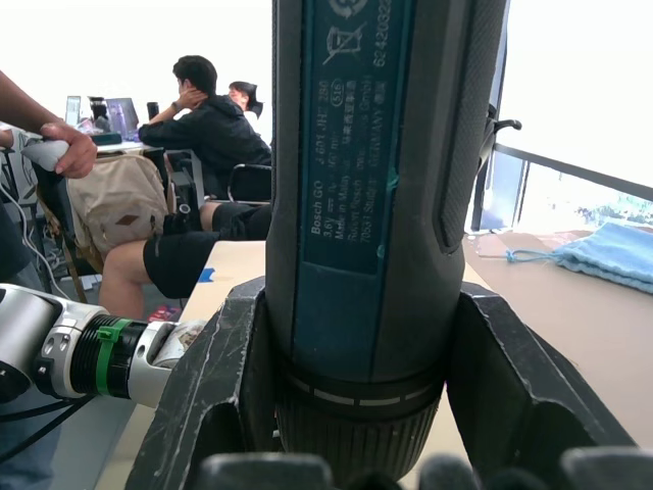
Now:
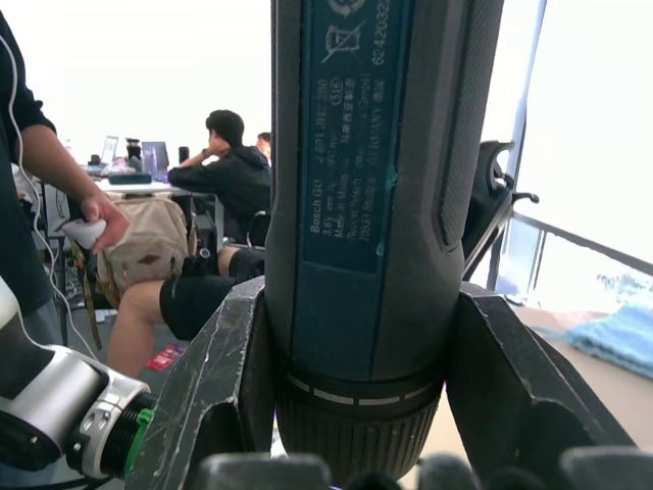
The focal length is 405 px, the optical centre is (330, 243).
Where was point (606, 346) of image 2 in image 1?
[591, 261]
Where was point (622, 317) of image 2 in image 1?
[606, 234]
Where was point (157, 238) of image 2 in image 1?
[133, 197]
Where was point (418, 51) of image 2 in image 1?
on the gripper
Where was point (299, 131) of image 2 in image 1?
on the gripper
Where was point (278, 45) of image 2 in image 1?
on the gripper
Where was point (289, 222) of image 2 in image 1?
on the gripper
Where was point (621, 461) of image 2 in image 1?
on the gripper
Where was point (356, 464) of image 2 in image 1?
on the gripper
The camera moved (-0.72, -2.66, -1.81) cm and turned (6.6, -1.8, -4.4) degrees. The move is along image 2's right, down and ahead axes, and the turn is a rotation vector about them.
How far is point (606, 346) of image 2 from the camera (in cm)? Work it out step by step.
Match in image 1: (591, 261)
Lens distortion: small
Corrected for the turn = (591, 261) rotated by (-6.6, 1.8, 4.4) degrees = (609, 330)
Shift in y = 330 - 346 = -16 px
Pixels from centre = 330 - 243 = 87 px
Depth = (focal length · move down - pixels from centre · move ahead) / shift = (405 · (-2.66) - 87 · (-1.81)) / (-16) = (-1077.3 - (-157.47)) / (-16) = -919.83 / (-16) = 57.5 cm
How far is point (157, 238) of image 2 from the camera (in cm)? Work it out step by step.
Match in image 1: (133, 197)
Lens distortion: small
Corrected for the turn = (133, 197) rotated by (-6.6, 1.8, 4.4) degrees = (152, 230)
Shift in y = 230 - 238 = -8 px, too small to triangulate
Estimated depth ≈ 123.0 cm
